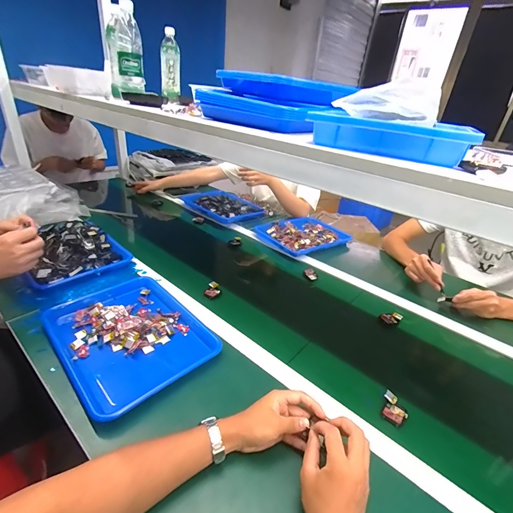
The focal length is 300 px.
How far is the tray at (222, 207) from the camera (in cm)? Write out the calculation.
Edges: (181, 199), (264, 213)
Actual span: about 36.3 cm
Apparent span = sqrt((264 - 181)^2 + (213 - 199)^2) = 84 px
Depth = focal length * actual span / apparent span = 300 * 36.3 / 84 = 129.6 cm
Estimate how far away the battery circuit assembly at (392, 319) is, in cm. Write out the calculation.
Edges: (378, 318), (403, 316)
Actual span: about 6.2 cm
Apparent span = sqrt((403 - 378)^2 + (318 - 316)^2) = 25 px
Depth = focal length * actual span / apparent span = 300 * 6.2 / 25 = 74.4 cm
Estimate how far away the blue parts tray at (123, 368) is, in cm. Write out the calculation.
Edges: (82, 406), (217, 336)
Actual span: about 32.0 cm
Apparent span = sqrt((217 - 82)^2 + (406 - 336)^2) = 152 px
Depth = focal length * actual span / apparent span = 300 * 32.0 / 152 = 63.2 cm
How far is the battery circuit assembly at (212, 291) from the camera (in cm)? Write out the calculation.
Edges: (217, 283), (208, 298)
Actual span: about 4.8 cm
Apparent span = sqrt((217 - 208)^2 + (298 - 283)^2) = 17 px
Depth = focal length * actual span / apparent span = 300 * 4.8 / 17 = 84.7 cm
